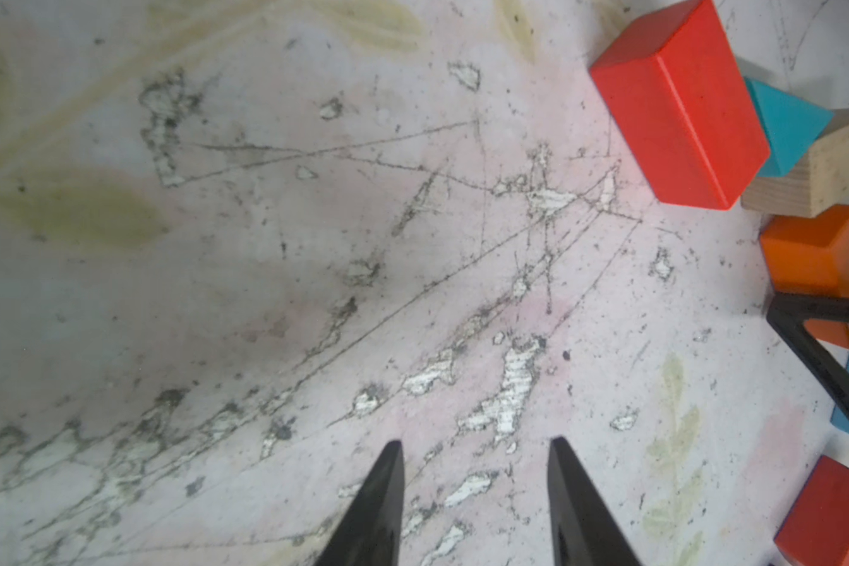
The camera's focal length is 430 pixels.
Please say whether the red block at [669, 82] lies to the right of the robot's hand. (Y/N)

Y

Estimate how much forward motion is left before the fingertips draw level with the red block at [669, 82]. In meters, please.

about 0.067m

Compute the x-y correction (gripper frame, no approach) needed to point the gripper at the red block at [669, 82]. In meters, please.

0.056m to the right, 0.067m up

